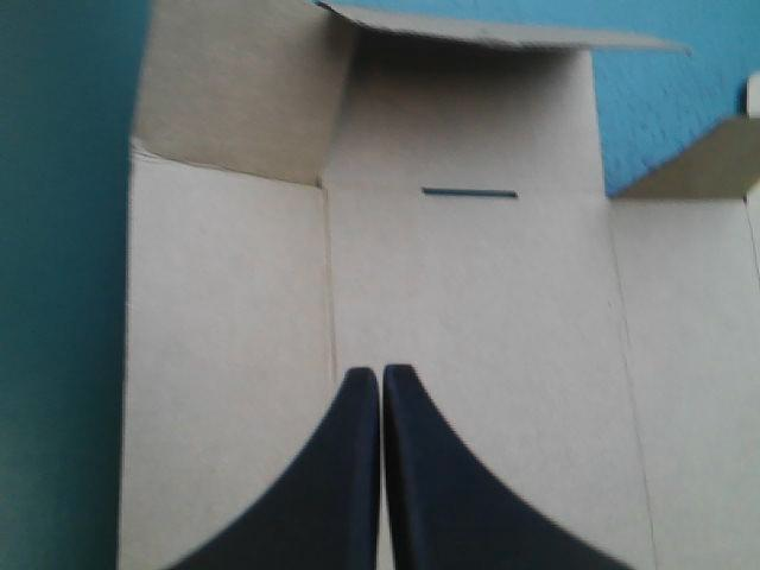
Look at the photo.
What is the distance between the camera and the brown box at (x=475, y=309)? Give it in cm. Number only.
36.3
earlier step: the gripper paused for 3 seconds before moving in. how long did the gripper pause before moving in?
it paused for 3 seconds.
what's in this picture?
an unfolded piece of cardboard packaging with creases and raised flaps lies on a blue surface, with two dark gripper fingers at the bottom of the view.
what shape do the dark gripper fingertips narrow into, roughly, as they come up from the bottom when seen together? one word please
triangle
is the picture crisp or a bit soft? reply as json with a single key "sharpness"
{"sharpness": "a bit soft"}
